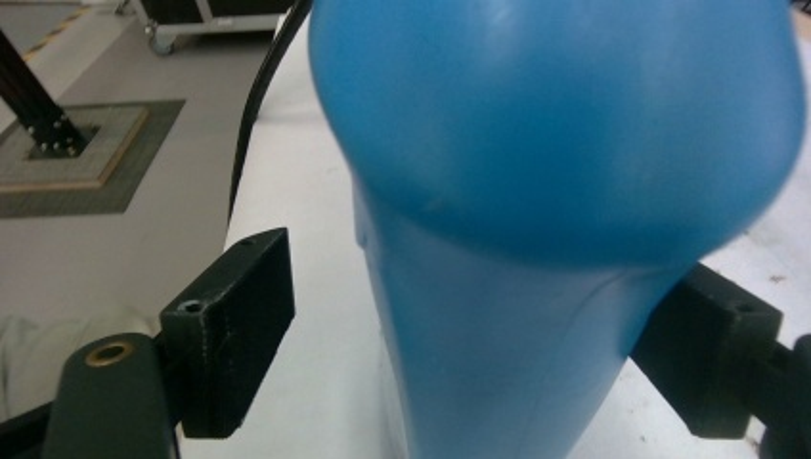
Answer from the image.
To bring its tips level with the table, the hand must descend 0.090 m.
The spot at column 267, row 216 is 0.000 m above the table.
